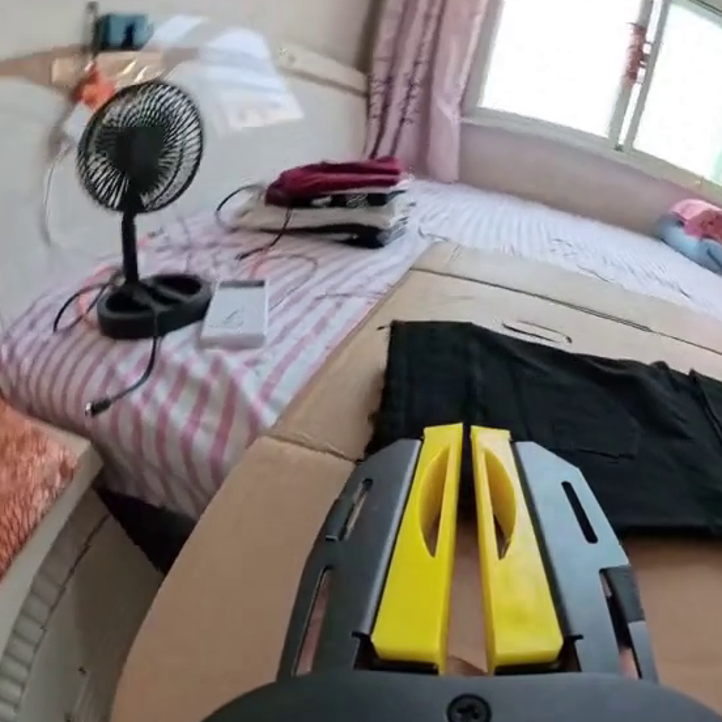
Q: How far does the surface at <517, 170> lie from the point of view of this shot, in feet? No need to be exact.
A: 8 feet
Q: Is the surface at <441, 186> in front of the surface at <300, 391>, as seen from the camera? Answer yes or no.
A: no
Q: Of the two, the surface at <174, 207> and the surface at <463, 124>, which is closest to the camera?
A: the surface at <174, 207>
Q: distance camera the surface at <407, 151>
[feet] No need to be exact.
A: 8 feet
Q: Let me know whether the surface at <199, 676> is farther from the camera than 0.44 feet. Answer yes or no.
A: yes
